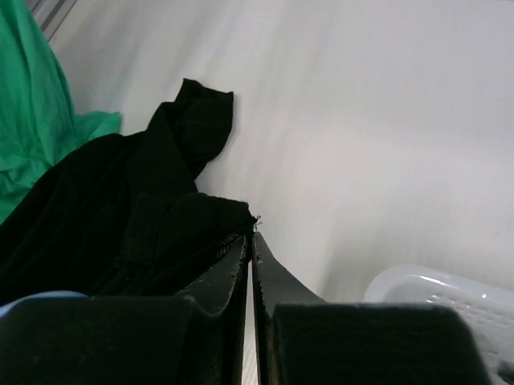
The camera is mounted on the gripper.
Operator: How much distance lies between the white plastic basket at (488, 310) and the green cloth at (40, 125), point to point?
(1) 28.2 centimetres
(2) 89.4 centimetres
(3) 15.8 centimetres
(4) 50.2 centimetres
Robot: (4) 50.2 centimetres
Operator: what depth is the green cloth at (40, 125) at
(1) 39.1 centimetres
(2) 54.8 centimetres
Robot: (1) 39.1 centimetres
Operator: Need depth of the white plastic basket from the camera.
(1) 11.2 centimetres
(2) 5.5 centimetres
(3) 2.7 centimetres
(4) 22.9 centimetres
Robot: (4) 22.9 centimetres
